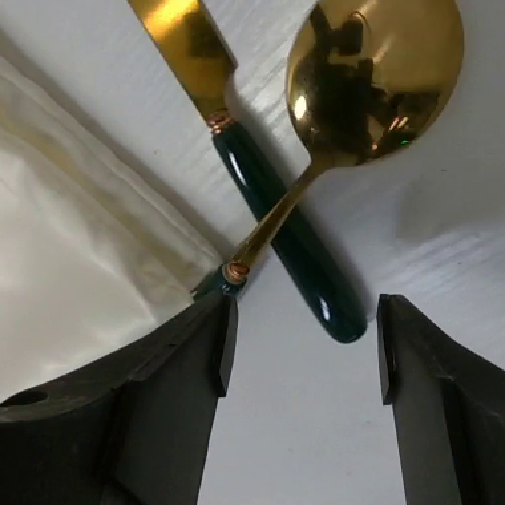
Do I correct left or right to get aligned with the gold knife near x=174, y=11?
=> left
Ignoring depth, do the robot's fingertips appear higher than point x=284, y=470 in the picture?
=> yes
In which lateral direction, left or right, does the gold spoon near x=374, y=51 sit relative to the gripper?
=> right
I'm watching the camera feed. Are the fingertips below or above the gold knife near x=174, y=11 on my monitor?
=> below
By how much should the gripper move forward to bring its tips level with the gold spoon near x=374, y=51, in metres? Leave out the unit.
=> 0.031
